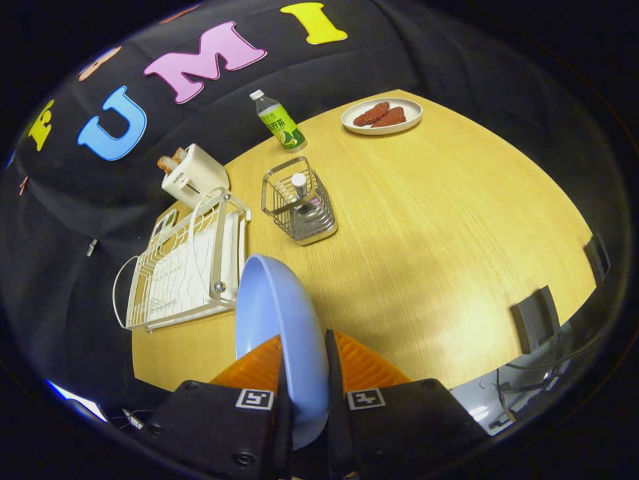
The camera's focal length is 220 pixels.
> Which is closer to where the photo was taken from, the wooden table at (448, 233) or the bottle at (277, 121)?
the wooden table
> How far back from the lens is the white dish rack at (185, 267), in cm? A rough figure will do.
43 cm
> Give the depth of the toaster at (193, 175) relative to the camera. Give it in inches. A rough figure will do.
17 in
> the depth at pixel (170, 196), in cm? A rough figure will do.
76 cm
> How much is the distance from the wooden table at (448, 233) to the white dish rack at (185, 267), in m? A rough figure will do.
0.51 m
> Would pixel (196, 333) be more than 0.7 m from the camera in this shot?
no
